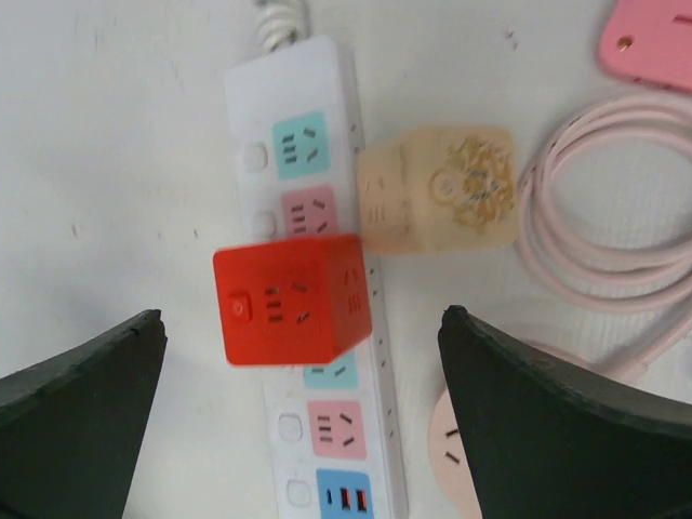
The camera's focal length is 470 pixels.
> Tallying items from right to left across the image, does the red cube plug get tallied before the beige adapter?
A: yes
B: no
B
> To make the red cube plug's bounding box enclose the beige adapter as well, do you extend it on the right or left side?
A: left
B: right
B
